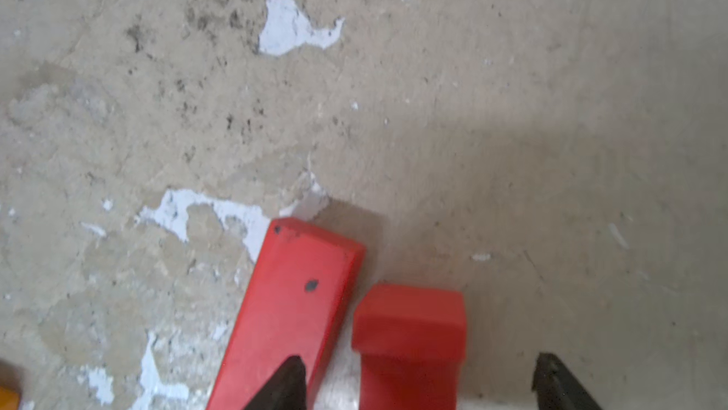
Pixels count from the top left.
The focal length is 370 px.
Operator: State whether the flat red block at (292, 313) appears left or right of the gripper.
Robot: left
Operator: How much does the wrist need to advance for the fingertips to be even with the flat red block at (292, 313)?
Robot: 2.0 cm
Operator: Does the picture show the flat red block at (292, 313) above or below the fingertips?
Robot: above
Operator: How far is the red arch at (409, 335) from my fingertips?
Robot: 1.0 cm
